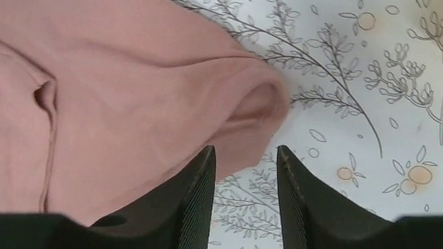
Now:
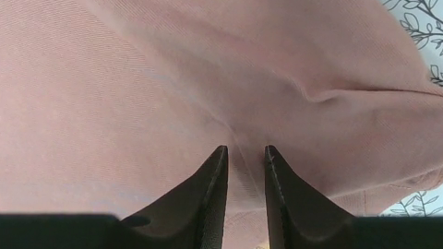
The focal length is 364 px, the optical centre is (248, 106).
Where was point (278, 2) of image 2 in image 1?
[148, 28]
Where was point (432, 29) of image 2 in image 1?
[242, 29]
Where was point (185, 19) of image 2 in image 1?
[102, 49]
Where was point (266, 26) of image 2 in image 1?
[146, 44]
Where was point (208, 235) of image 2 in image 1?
on the gripper
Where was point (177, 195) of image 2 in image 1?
on the gripper
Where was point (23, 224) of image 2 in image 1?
on the gripper
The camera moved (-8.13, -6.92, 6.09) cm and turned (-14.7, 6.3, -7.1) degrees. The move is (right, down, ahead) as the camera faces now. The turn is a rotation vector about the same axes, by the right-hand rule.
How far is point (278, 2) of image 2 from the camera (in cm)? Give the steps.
In image 1: (148, 28)
Lens distortion: small
Without the rotation = (148, 28) rotated by (14.7, -6.3, 7.1) degrees = (109, -100)
Parallax in x = 109 − 278 = -169 px
Pixels from centre = 109 − 248 = -139 px
Depth = (focal length × move right − pixels from centre × move ahead) / parallax = (364 × (-8.13) − (-139) × 6.09) / (-169) = (-2959.32 − (-846.51)) / (-169) = -2112.81 / (-169) = 12.5 cm
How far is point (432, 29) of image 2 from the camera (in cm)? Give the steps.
In image 1: (242, 29)
Lens distortion: small
Without the rotation = (242, 29) rotated by (14.7, -6.3, 7.1) degrees = (216, -80)
Parallax in x = 216 − 432 = -216 px
Pixels from centre = 216 − 248 = -32 px
Depth = (focal length × move right − pixels from centre × move ahead) / parallax = (364 × (-8.13) − (-32) × 6.09) / (-216) = (-2959.32 − (-194.88)) / (-216) = -2764.44 / (-216) = 12.8 cm
